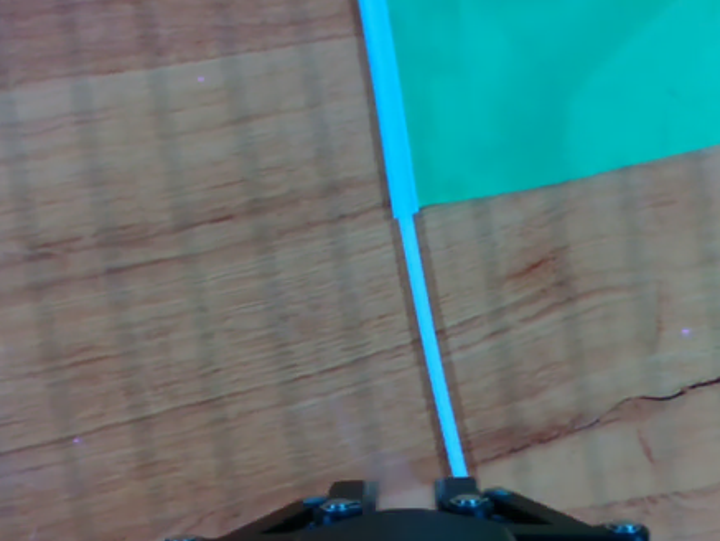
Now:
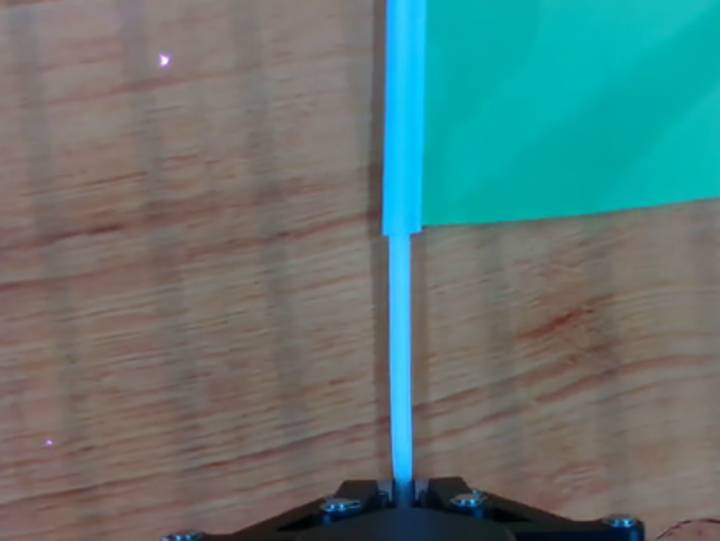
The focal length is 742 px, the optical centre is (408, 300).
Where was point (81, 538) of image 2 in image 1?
[213, 433]
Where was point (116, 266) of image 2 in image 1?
[229, 244]
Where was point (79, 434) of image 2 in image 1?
[209, 361]
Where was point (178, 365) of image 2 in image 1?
[274, 310]
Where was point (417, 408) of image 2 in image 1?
[438, 331]
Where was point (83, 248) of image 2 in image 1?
[205, 232]
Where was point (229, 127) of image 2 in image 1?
[302, 145]
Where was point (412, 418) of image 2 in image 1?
[436, 338]
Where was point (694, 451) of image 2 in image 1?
[630, 350]
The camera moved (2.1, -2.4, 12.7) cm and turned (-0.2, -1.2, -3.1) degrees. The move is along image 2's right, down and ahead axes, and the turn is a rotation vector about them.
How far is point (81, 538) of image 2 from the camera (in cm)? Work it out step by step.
Same point in image 1: (213, 433)
Lens distortion: small
With the camera's turn undone = (213, 433) rotated by (0.2, 1.2, 3.1) degrees = (223, 419)
Shift in x = 223 - 81 = 142 px
Pixels from centre = 223 - 408 = -185 px
Depth = (focal length * move right - pixels from centre * move ahead) / shift = (742 * 2.1 - (-185) * 12.7) / 142 = (1558.2 - (-2349.5)) / 142 = 3907.7 / 142 = 27.5 cm
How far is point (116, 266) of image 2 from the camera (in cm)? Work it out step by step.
Same point in image 1: (229, 244)
Lens distortion: small
With the camera's turn undone = (229, 244) rotated by (0.2, 1.2, 3.1) degrees = (249, 233)
Shift in x = 249 - 116 = 133 px
Pixels from centre = 249 - 408 = -159 px
Depth = (focal length * move right - pixels from centre * move ahead) / shift = (742 * 2.1 - (-159) * 12.7) / 133 = (1558.2 - (-2019.3)) / 133 = 3577.5 / 133 = 26.9 cm
